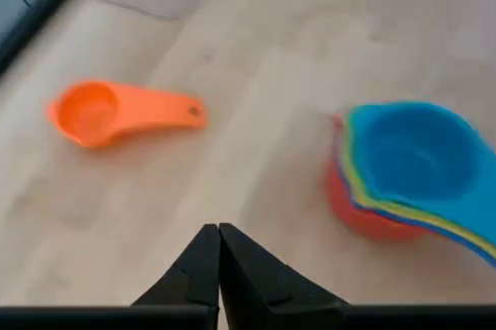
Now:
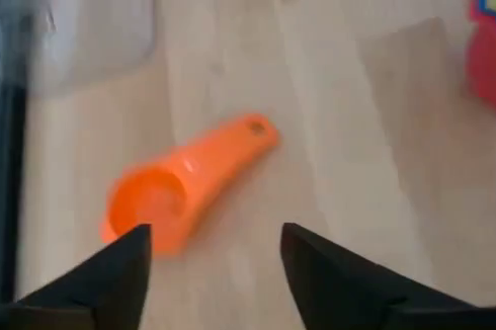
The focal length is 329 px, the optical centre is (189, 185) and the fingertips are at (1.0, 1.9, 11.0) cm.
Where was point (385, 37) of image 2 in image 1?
[306, 119]
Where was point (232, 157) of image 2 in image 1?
[165, 117]
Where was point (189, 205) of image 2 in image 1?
[114, 126]
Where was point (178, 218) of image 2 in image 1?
[101, 128]
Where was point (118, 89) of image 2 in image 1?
[139, 26]
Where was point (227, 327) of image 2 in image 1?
[85, 214]
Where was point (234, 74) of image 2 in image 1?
[213, 70]
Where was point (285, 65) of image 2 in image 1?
[245, 88]
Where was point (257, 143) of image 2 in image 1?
[185, 121]
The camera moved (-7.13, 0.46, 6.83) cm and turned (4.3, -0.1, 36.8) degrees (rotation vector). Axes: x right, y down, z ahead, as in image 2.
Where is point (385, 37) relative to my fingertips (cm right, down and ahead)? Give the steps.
Match in image 1: (306, 119)
Lens distortion: small
Corrected for the turn = (306, 119) rotated by (-4.3, 0.1, -36.8) degrees = (250, 87)
Shift in x = 250 - 385 = -135 px
Pixels from centre = 250 - 189 = 61 px
Depth = (focal length * move right - pixels from centre * move ahead) / shift = (329 * (-7.13) - 61 * 6.83) / (-135) = (-2345.77 - 416.63) / (-135) = -2762.4 / (-135) = 20.5 cm
Right of the camera = (x - centre x) * depth / focal length = (385 - 189) * 20.5 / 329 = 12.2 cm
Down from the camera = (y - centre y) * depth / focal length = (37 - 185) * 20.5 / 329 = -9.2 cm
Offset = (right, down, depth) - fingertips = (12.2, -9.2, 20.5) - (1.0, 1.9, 11.0) = (11.2, -11.1, 9.5) cm
Would closing now pinch that exact spot? no
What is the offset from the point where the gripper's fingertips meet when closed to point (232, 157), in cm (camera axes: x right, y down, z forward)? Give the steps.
Match in image 1: (165, 117)
Lens distortion: small
Corrected for the turn = (165, 117) rotated by (-4.3, 0.1, -36.8) degrees = (138, 168)
Shift in x = 138 - 232 = -94 px
Pixels from centre = 138 - 189 = -51 px
Depth = (focal length * move right - pixels from centre * move ahead) / shift = (329 * (-7.13) - (-51) * 6.83) / (-94) = (-2345.77 - (-348.33)) / (-94) = -1997.44 / (-94) = 21.2 cm
Right of the camera = (x - centre x) * depth / focal length = (232 - 189) * 21.2 / 329 = 2.8 cm
Down from the camera = (y - centre y) * depth / focal length = (157 - 185) * 21.2 / 329 = -1.8 cm
Offset = (right, down, depth) - fingertips = (2.8, -1.8, 21.2) - (1.0, 1.9, 11.0) = (1.8, -3.7, 10.2) cm
Would closing now pinch that exact spot? no
